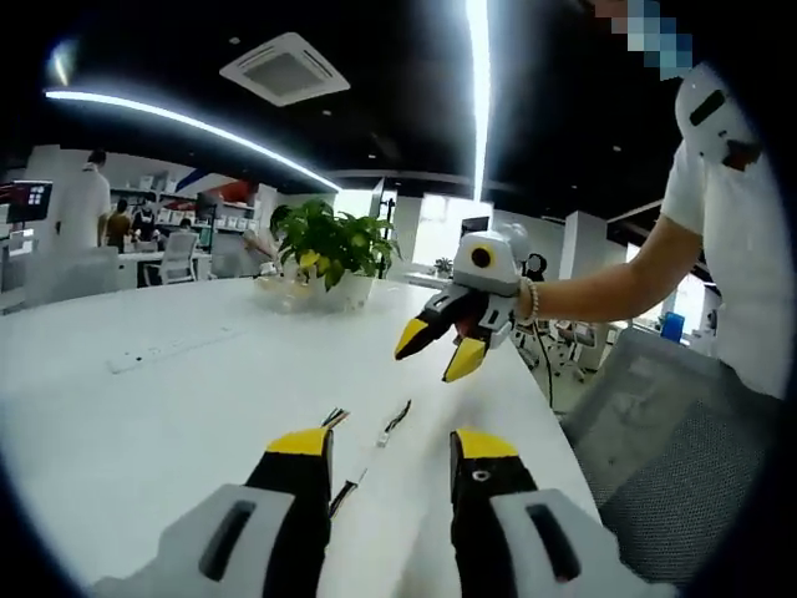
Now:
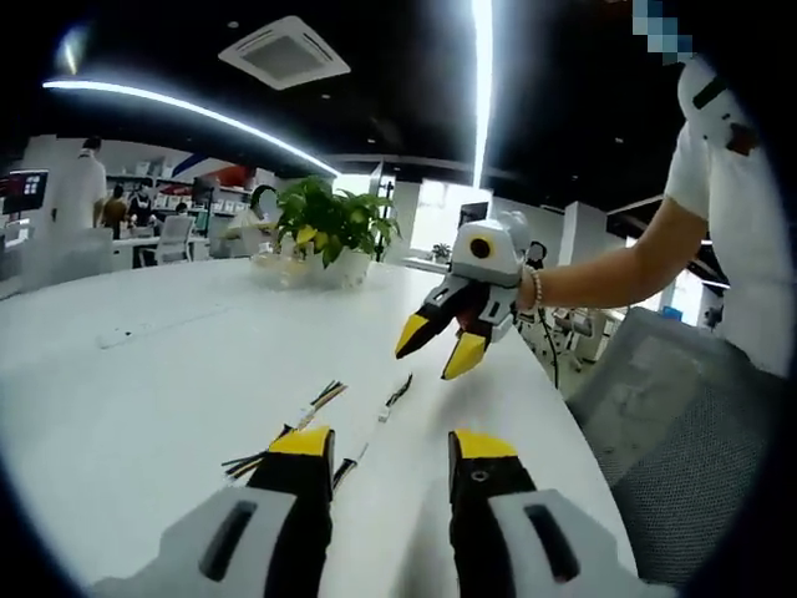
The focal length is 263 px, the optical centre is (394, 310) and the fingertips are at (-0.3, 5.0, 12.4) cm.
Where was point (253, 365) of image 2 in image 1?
[260, 392]
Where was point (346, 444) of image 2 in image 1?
[347, 467]
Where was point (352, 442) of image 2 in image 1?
[353, 465]
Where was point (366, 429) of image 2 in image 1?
[366, 453]
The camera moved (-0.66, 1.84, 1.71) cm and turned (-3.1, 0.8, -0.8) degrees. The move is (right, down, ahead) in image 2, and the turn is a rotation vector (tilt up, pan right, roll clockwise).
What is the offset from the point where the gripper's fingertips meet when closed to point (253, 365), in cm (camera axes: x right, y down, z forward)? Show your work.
Same point in image 1: (260, 392)
Lens distortion: too large to triangulate
Depth by eye ~ 26.5 cm
Right of the camera ~ -16.1 cm
Down from the camera ~ 6.3 cm
From the fingertips = (right, down, depth) - fingertips = (-16.1, 6.3, 26.5) - (-0.3, 5.0, 12.4) = (-15.8, 1.3, 14.1) cm
Would the fingertips close on that exact spot? no
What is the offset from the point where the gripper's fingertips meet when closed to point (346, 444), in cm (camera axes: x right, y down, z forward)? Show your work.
Same point in image 1: (347, 467)
Lens distortion: too large to triangulate
Depth by eye ~ 18.6 cm
Right of the camera ~ -3.7 cm
Down from the camera ~ 10.5 cm
From the fingertips = (right, down, depth) - fingertips = (-3.7, 10.5, 18.6) - (-0.3, 5.0, 12.4) = (-3.4, 5.5, 6.2) cm
Would the fingertips close on that exact spot? no
